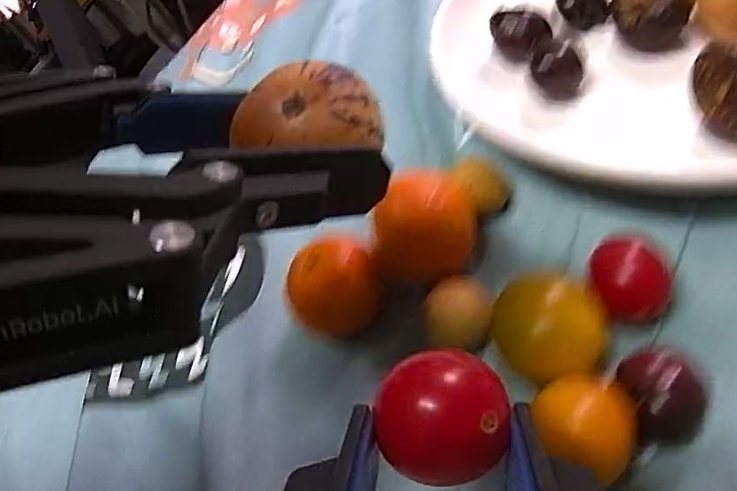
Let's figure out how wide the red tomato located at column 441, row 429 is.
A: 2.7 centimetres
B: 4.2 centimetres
A
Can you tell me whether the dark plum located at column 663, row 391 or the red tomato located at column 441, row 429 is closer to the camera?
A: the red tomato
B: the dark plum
A
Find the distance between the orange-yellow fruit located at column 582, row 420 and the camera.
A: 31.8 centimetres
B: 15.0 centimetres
B
